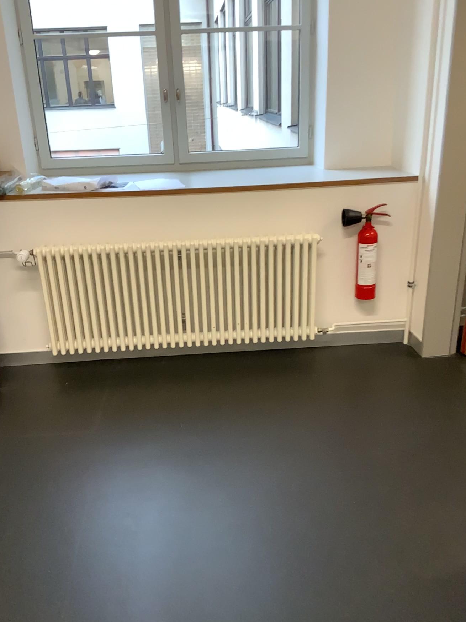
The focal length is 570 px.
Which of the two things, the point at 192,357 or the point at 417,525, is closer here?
the point at 417,525

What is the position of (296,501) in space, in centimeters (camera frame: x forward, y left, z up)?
(212, -24, -71)

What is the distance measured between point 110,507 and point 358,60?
8.94ft

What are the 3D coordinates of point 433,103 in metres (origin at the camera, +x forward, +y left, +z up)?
(2.80, -0.99, 1.02)

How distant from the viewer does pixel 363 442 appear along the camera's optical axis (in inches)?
96.7

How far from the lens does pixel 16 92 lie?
10.8 ft

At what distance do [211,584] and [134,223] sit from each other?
73.8 inches

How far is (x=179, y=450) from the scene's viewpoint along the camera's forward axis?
2.44m

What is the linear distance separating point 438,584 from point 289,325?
1.68 meters

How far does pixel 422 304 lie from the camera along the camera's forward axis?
3.10 meters

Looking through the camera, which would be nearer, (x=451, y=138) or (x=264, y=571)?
(x=264, y=571)

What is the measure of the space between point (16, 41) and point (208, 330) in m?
2.03

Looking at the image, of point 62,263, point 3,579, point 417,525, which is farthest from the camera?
point 62,263

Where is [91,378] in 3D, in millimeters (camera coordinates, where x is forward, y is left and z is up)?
(3058, 768, -367)

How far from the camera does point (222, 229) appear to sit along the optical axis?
3.06 m

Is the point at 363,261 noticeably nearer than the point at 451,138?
No

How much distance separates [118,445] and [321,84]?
7.52ft

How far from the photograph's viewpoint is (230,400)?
9.26ft

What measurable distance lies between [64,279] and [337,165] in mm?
1738

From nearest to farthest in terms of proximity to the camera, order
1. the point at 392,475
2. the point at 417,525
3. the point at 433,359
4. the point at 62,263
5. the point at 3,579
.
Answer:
the point at 3,579 < the point at 417,525 < the point at 392,475 < the point at 62,263 < the point at 433,359

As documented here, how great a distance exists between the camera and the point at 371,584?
1.77 meters

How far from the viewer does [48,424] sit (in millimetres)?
2645

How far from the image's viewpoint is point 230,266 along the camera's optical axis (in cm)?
303
